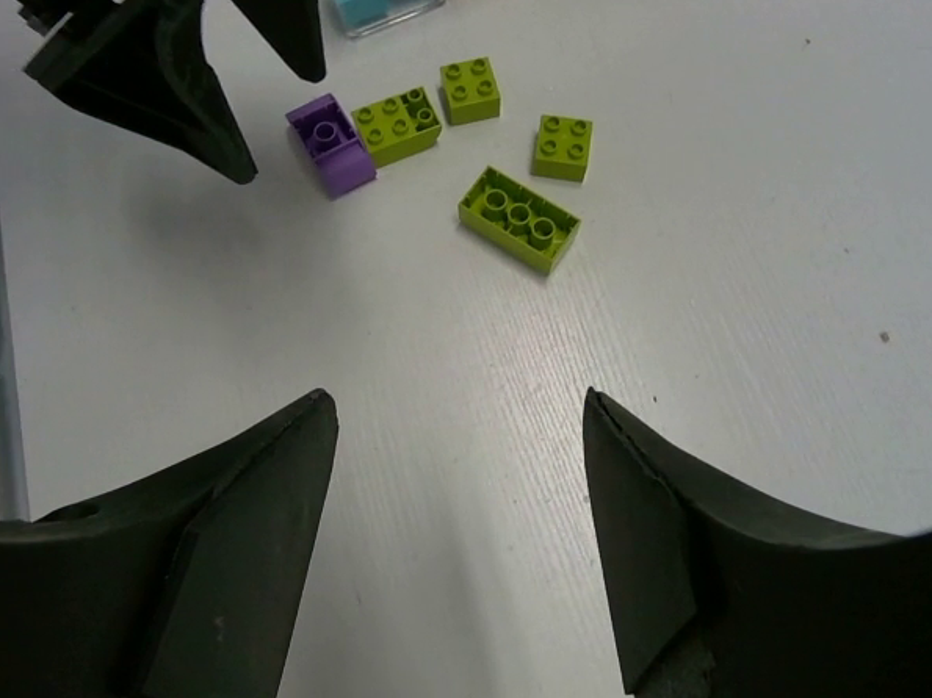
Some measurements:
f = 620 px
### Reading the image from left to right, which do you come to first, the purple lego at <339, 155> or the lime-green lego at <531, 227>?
The purple lego

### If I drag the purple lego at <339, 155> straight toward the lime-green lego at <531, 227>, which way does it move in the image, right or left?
Right

